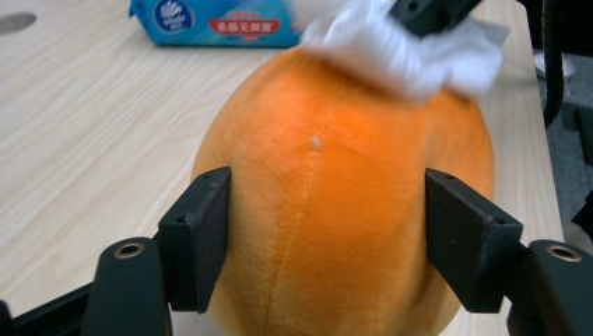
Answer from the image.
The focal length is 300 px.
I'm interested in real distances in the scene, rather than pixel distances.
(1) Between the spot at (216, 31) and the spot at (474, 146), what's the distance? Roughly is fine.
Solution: ~24cm
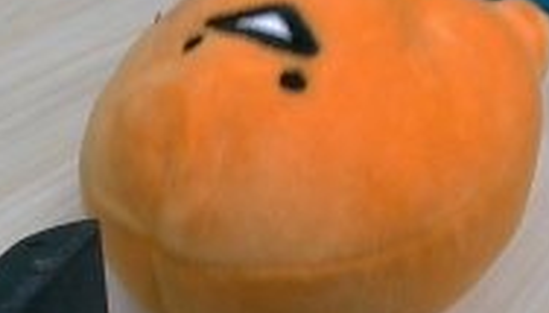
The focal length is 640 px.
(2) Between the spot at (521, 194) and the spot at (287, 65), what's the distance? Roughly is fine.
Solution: ~7cm
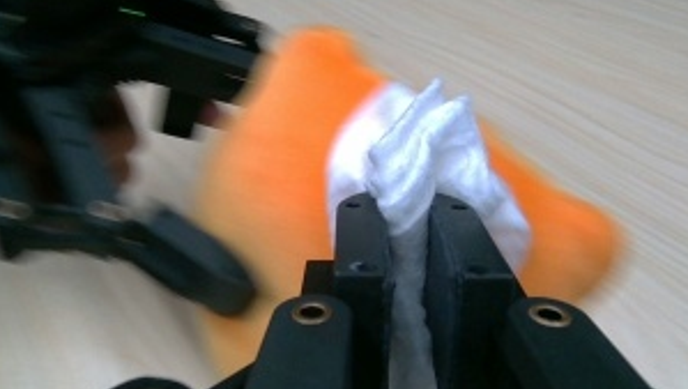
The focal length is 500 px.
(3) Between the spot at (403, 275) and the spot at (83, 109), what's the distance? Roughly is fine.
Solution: ~12cm
